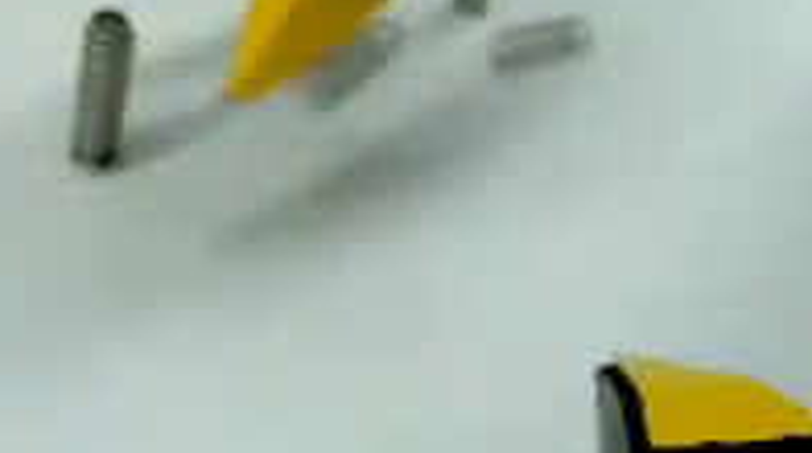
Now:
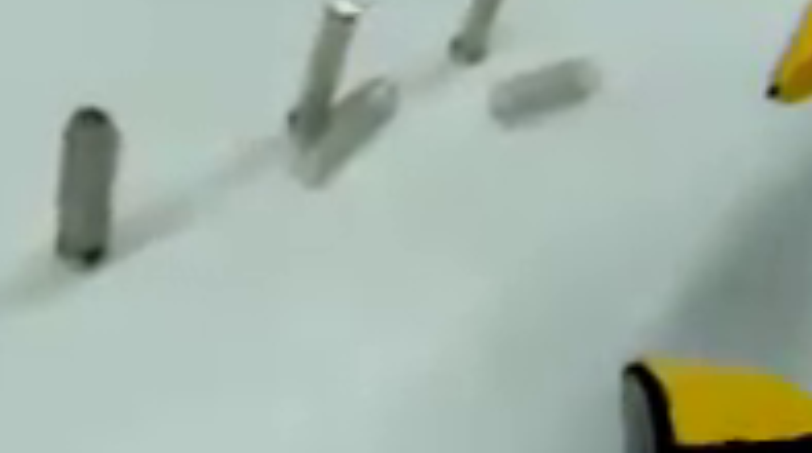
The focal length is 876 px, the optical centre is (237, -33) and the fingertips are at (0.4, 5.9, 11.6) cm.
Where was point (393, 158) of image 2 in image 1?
[396, 95]
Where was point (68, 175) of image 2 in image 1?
[84, 76]
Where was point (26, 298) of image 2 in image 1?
[41, 197]
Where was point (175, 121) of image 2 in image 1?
[188, 47]
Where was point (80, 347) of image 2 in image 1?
[91, 244]
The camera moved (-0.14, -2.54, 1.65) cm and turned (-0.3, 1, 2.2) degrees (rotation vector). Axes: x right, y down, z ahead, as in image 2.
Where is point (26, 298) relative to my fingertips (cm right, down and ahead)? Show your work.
In image 1: (41, 197)
Lens distortion: too large to triangulate
Depth ≈ 23.8 cm
Right of the camera ≈ -6.1 cm
Down from the camera ≈ 9.7 cm
Offset = (right, down, depth) − fingertips = (-6.1, 9.7, 23.8) − (0.4, 5.9, 11.6) = (-6.5, 3.8, 12.2) cm
Is that point where the fingertips would close? no
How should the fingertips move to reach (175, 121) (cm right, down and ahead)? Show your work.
In image 1: (188, 47)
Lens distortion: small
Corrected for the turn = (188, 47) rotated by (0.3, -1, -2.2) degrees = (176, 45)
Parallax in y = 45 − 121 = -76 px
Pixels from centre = 45 − (-33) = 78 px
Depth = (focal length × move down − pixels from centre × move ahead) ÷ parallax = (876 × (-2.54) − 78 × 1.65) ÷ (-76) = (-2225.04 − 128.7) ÷ (-76) = -2353.74 ÷ (-76) = 31.0 cm
Right of the camera = (x − centre x) × depth ÷ focal length = (175 − 237) × 31.0 ÷ 876 = -2.2 cm
Down from the camera = (y − centre y) × depth ÷ focal length = (121 − (-33)) × 31.0 ÷ 876 = 5.4 cm
Offset = (right, down, depth) − fingertips = (-2.2, 5.4, 31.0) − (0.4, 5.9, 11.6) = (-2.6, -0.5, 19.4) cm
Is that point where the fingertips would close? no
